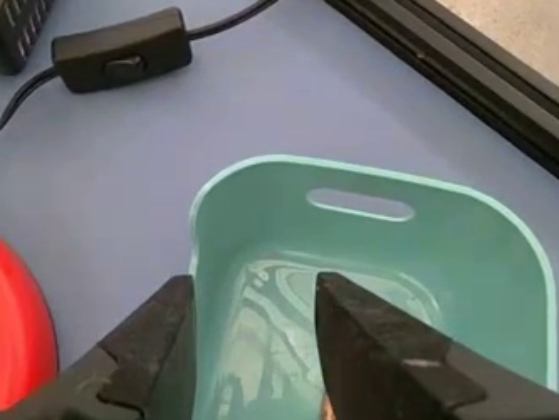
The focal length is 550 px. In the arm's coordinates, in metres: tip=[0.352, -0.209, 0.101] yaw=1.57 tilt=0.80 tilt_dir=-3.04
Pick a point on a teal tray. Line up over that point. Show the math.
Teal tray: at (410, 232)
Where the gripper would land: (262, 383)
Gap right in the picture ≈ 0.053 m
Gap up in the picture ≈ 0.045 m
Picture right, in the arm's axes = (cos(yaw), sin(yaw)) = (cos(1.57), sin(1.57)) = (0.001, 1.000)
Picture up, in the arm's axes = (-sin(yaw), cos(yaw)) = (-1.000, 0.001)
Move = gap right × picture right + gap up × picture up = 0.053 × (0.001, 1.000) + 0.045 × (-1.000, 0.001) = (-0.045, 0.053) m
Target = tip + move = (0.352, -0.209) + (-0.045, 0.053) = (0.307, -0.156) m
Distance to move = √((-0.045)² + 0.053²) = 0.070 m
Already lined up (within 0.02 m)? 0.070 ≥ 0.02, so no
